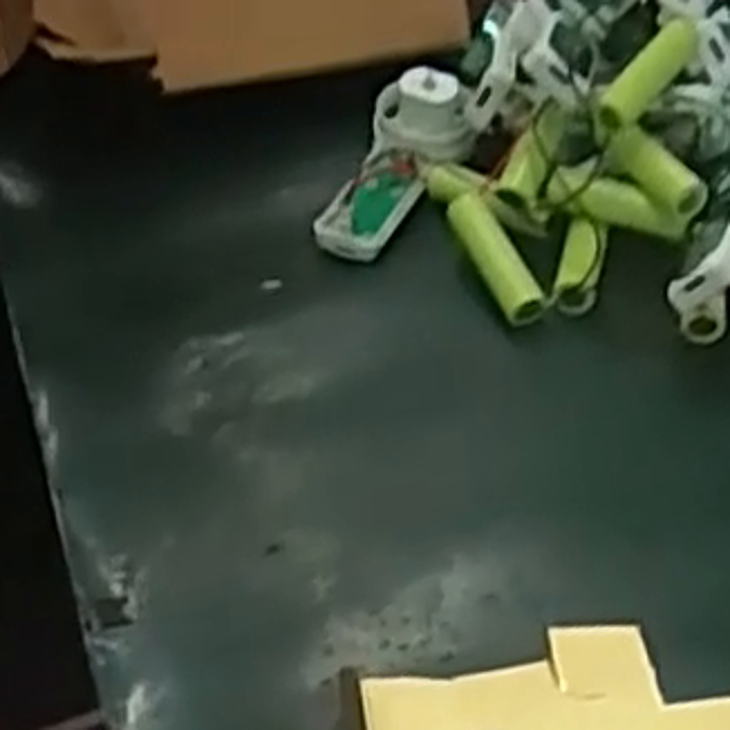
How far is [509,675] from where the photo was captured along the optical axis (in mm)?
398

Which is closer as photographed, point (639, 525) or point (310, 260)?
point (639, 525)

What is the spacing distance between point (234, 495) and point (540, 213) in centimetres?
15.6

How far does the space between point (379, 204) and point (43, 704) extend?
27.5 cm

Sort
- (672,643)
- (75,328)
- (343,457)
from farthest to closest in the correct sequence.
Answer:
(75,328) → (343,457) → (672,643)

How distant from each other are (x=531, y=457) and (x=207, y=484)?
0.100 m

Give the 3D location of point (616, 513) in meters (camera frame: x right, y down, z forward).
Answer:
(0.075, 0.044, 0.455)

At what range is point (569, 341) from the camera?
0.511 metres

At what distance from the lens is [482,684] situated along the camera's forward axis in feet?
1.304

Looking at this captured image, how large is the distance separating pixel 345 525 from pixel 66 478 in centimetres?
9.4

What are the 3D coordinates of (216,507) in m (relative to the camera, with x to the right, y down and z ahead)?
(-0.045, 0.043, 0.463)

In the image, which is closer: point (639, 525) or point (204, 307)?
point (639, 525)

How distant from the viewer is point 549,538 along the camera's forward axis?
0.450 metres

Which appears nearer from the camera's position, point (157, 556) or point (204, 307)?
point (157, 556)

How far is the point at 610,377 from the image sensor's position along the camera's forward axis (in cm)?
49.9

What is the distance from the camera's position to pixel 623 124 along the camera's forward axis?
0.526 m

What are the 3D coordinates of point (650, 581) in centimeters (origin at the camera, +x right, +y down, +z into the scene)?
(8.3, 6.3, 43.9)

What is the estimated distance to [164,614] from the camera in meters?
0.430

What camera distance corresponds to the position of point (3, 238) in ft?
1.897

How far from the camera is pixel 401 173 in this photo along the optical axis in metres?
0.565

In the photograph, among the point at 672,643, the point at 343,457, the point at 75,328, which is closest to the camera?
the point at 672,643

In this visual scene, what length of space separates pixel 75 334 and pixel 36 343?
1.3 centimetres

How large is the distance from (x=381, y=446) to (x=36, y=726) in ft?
0.941
